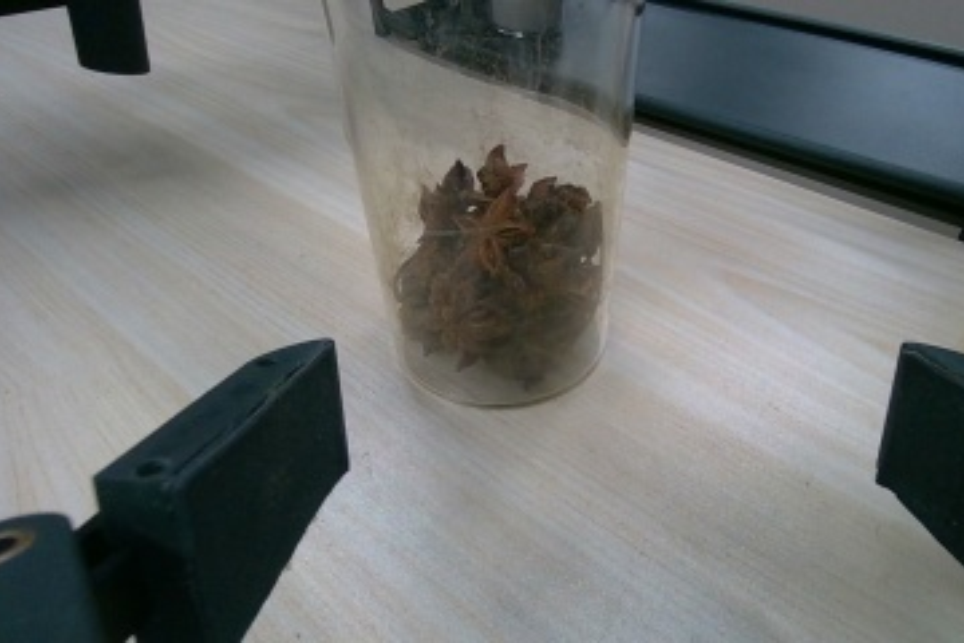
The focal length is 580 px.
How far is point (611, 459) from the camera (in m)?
0.149
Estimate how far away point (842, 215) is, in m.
0.240
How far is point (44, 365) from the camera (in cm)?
16.8
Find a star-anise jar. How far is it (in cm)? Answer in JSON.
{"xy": [488, 81], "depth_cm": 10.6}
